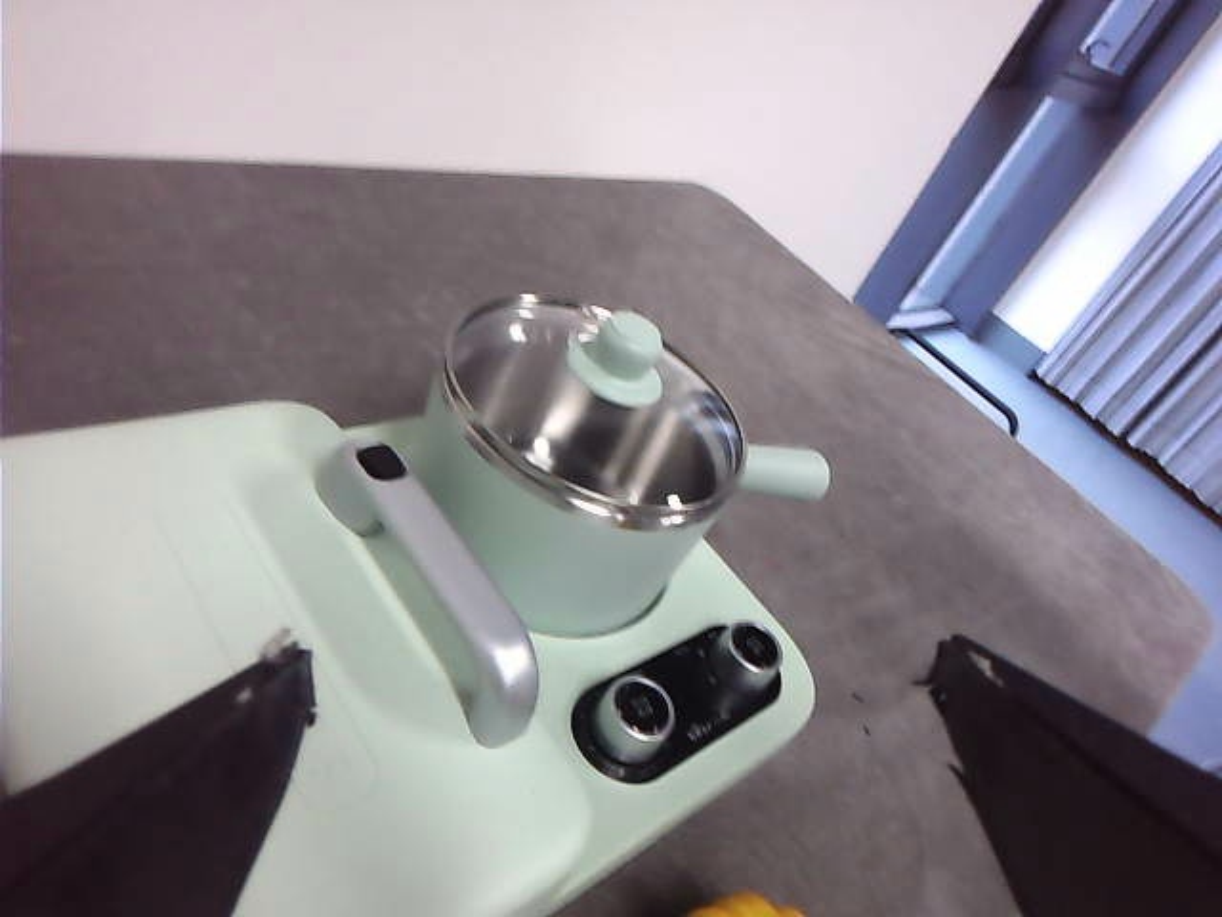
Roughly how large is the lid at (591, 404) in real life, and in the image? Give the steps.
Actual size ≈ 15.3 cm
Endpoints: (465, 321), (728, 494)
Size in the image = √((728 − 465)² + (494 − 321)²) = 315 px
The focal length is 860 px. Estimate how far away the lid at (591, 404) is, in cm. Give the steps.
Distance = focal length × actual size / size in the image = 860 × 15.3 / 315 = 41.8 cm
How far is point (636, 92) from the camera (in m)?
0.973
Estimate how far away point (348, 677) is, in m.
0.321
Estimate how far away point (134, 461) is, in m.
0.355
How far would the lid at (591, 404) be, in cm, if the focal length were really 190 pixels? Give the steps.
Distance = focal length × actual size / size in the image = 190 × 15.3 / 315 = 9.2 cm
